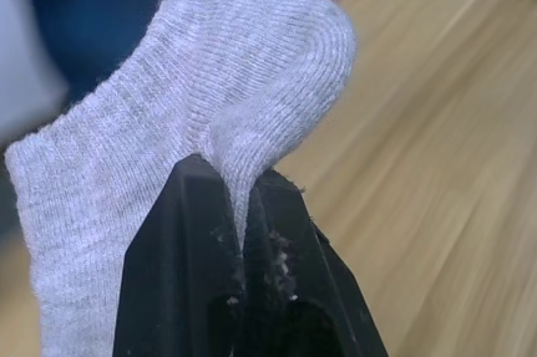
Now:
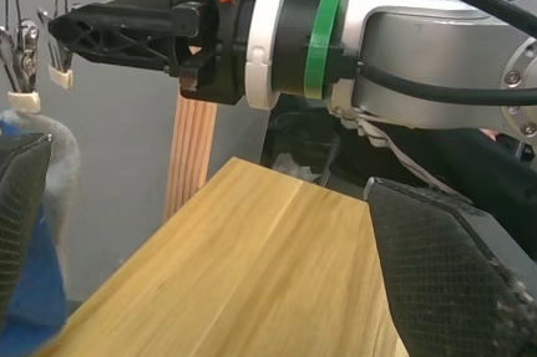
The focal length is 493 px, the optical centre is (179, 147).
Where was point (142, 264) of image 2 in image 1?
hidden
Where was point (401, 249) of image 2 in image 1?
on the gripper
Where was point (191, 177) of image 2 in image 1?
out of view
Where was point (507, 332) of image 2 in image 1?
on the gripper
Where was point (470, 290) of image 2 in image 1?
on the gripper
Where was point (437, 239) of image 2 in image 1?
on the gripper
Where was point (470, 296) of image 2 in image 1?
on the gripper
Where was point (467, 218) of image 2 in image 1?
on the gripper
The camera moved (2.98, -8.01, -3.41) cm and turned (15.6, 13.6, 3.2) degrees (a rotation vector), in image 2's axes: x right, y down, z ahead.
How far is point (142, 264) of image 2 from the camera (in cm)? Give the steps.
Match in image 1: hidden, so can't triangulate
Depth by eye ≈ 48.5 cm
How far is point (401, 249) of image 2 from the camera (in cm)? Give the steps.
Match in image 1: it moves with the camera, so can't triangulate
Depth by eye ≈ 9.1 cm
